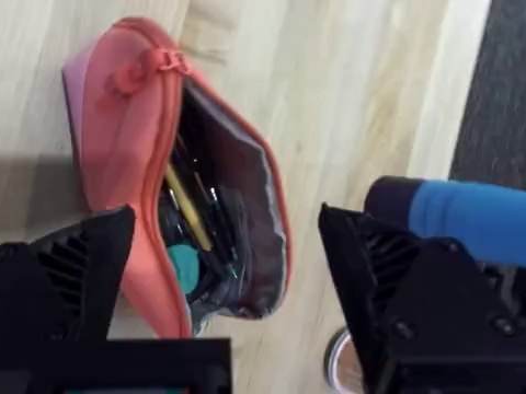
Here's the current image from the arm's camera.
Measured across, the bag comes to 0.12 meters.
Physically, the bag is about 0.23 meters in length.
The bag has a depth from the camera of 0.23 meters.
